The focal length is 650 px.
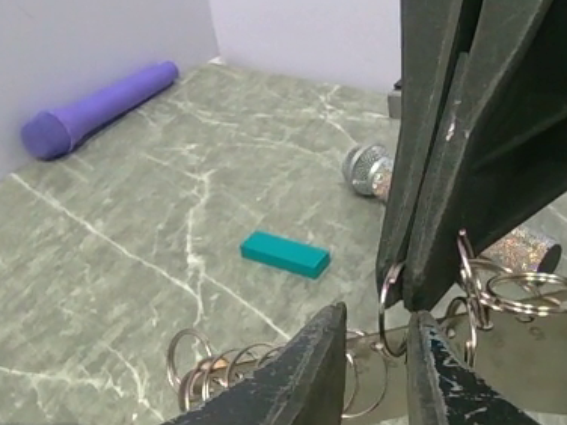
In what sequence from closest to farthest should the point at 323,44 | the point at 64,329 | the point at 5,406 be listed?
the point at 5,406 → the point at 64,329 → the point at 323,44

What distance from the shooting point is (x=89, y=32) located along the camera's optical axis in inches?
31.60

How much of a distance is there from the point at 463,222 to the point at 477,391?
6.5cm

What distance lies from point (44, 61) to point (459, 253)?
0.703 metres

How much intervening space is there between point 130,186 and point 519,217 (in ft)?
1.892

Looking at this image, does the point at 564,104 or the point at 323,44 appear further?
the point at 323,44

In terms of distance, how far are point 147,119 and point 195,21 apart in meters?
0.196

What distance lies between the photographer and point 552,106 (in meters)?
0.166

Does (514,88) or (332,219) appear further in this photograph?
(332,219)

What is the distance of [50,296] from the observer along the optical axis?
573 millimetres

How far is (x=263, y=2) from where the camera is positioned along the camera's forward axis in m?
0.904

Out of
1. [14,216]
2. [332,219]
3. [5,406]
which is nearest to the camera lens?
[5,406]

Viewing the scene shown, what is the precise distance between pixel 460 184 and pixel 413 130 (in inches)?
0.69

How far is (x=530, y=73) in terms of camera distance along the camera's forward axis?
0.164m

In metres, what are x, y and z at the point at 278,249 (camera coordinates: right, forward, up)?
(-0.003, 0.570, -0.032)

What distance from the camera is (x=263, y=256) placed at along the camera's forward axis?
572 mm

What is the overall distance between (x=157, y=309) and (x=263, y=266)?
0.305 feet

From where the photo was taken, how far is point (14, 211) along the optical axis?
68.8 centimetres

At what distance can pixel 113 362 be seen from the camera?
50.2cm

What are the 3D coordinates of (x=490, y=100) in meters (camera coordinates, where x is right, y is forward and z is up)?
(0.047, 0.144, 0.026)

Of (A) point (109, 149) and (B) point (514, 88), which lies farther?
(A) point (109, 149)

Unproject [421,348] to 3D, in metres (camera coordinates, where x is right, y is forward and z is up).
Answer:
(0.024, 0.112, -0.024)

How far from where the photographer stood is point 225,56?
3.258 ft
